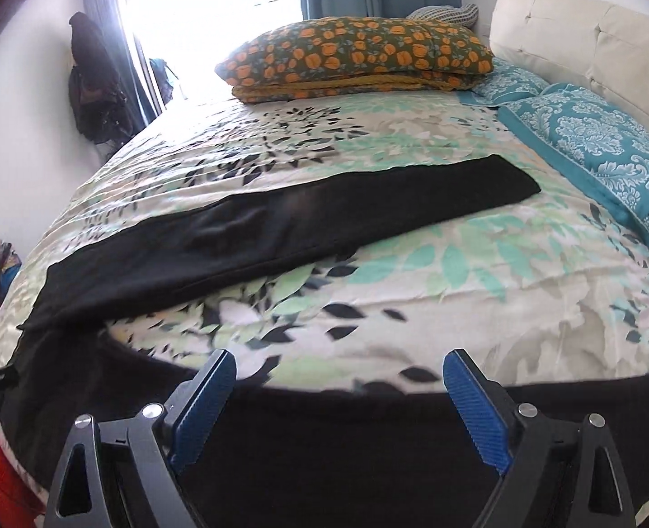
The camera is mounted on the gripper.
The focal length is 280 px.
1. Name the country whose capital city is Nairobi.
Nairobi is the capital of Kenya.
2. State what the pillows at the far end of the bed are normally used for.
Resting the head while sleeping.
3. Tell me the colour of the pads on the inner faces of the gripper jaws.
The pads are blue.
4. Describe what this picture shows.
A pair of black trousers is spread out on a bed with a patterned sheet and several pillows, with two gripper jaws in the foreground.
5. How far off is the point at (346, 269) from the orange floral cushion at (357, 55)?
~79.4 cm
